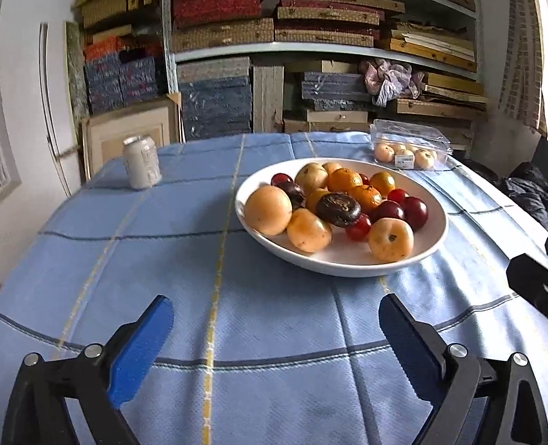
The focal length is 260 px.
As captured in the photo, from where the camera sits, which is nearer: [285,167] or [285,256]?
[285,256]

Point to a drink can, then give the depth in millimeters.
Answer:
(141, 168), 398 millimeters

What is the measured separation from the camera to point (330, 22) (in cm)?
102.0

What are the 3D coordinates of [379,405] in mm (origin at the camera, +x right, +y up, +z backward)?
(72, -126, -132)

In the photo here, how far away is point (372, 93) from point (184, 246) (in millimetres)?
1309

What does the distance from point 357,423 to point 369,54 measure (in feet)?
4.909

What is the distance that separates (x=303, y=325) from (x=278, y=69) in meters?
1.347

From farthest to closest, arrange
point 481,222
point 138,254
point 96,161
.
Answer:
1. point 96,161
2. point 481,222
3. point 138,254

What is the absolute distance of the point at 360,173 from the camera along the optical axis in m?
0.388

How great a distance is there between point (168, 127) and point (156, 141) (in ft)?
0.321

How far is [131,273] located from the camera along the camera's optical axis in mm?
246

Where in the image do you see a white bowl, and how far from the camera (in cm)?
(434, 233), 24.4 cm

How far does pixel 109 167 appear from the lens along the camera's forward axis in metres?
0.515

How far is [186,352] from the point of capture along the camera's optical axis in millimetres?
175

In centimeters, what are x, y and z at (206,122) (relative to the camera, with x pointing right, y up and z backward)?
(-37.2, 55.0, -130.8)

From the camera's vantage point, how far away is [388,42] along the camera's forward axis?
3.317 ft

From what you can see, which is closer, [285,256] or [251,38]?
[285,256]

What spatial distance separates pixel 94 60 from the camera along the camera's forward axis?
3.436 ft

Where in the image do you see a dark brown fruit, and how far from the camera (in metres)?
[338, 210], 0.234 metres

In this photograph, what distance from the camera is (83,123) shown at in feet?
3.683
